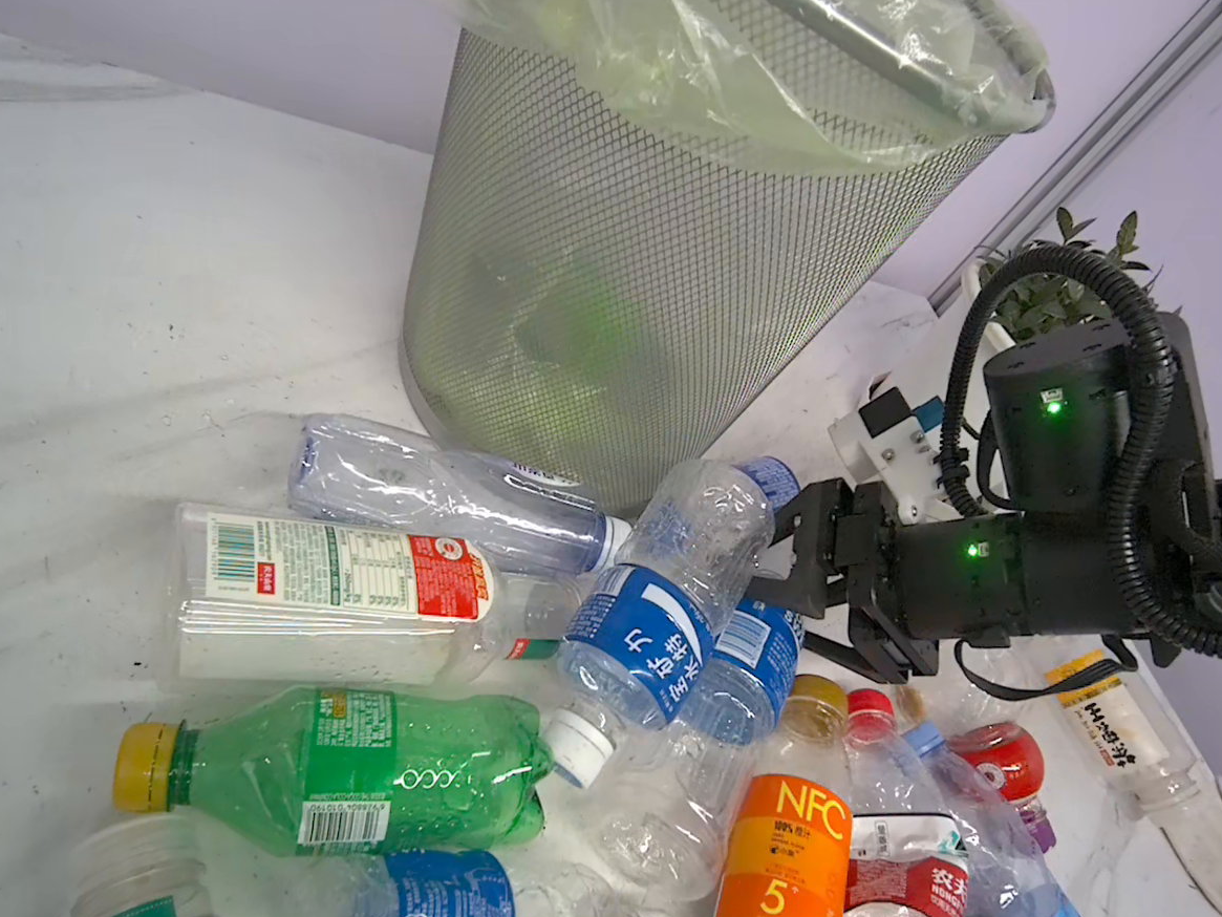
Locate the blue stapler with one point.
not in the image

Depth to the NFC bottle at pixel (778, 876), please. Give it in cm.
31 cm

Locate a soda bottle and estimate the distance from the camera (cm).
(359, 774), 26 cm

